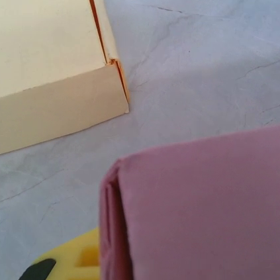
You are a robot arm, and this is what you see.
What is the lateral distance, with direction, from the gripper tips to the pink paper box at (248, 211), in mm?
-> 20mm to the right
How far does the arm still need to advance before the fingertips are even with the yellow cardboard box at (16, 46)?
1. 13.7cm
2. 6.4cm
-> 2
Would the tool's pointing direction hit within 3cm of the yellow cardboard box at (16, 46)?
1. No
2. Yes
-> 1
